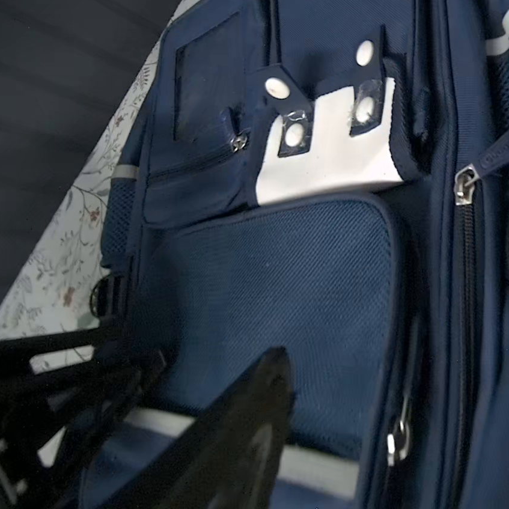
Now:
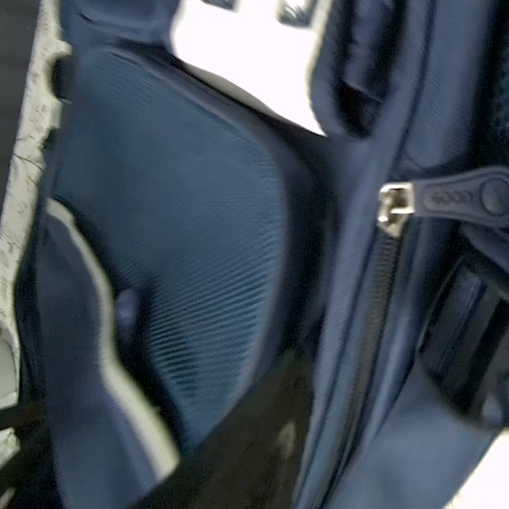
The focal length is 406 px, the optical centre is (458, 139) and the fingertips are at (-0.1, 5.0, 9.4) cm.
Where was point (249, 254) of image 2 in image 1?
[364, 266]
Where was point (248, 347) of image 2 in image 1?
[380, 328]
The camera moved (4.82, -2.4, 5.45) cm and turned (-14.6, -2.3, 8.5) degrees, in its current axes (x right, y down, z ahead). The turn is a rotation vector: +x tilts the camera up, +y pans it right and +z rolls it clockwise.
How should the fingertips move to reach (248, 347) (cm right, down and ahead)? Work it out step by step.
Match in image 1: (380, 328)
Lens distortion: small
Without the rotation = (380, 328) rotated by (14.6, 2.3, -8.5) degrees = (421, 220)
Shift in x = 421 − 248 = 173 px
Pixels from centre = 421 − 458 = -37 px
Depth = (focal length × move right − pixels from centre × move ahead) / shift = (406 × 4.82 − (-37) × 5.45) / 173 = (1956.92 − (-201.65)) / 173 = 2158.57 / 173 = 12.5 cm
Right of the camera ≈ -6.5 cm
Down from the camera ≈ 6.0 cm
Offset = (right, down, depth) − fingertips = (-6.5, 6.0, 12.5) − (-0.1, 5.0, 9.4) = (-6.4, 1.0, 3.1) cm
Between the fingers? no
